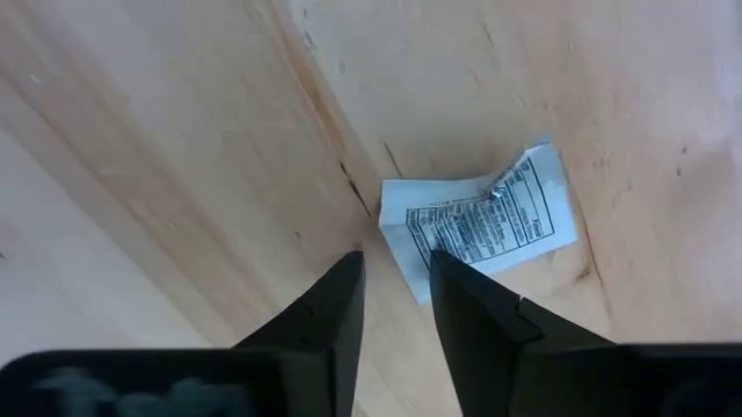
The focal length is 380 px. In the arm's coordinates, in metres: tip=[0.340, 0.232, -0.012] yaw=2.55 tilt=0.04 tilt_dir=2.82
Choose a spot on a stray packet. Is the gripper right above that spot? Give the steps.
Stray packet: at (481, 220)
Spot straight below the gripper: (405, 269)
Offset right in the image ≈ 0.017 m
Offset up in the image ≈ 0.019 m
Image right, in the arm's axes = (cos(yaw), sin(yaw)) = (cos(2.55), sin(2.55)) = (-0.830, 0.558)
Image up, in the arm's axes = (-sin(yaw), cos(yaw)) = (-0.558, -0.830)
Move = offset right × image right + offset up × image up = 0.017 × (-0.830, 0.558) + 0.019 × (-0.558, -0.830) = (-0.025, -0.006) m
Goal = tip + move = (0.340, 0.232) + (-0.025, -0.006) = (0.315, 0.226) m
Length of the move = √((-0.025)² + (-0.006)²) = 0.026 m
Lined up (within 0.02 m)? 0.026 ≥ 0.02, so no
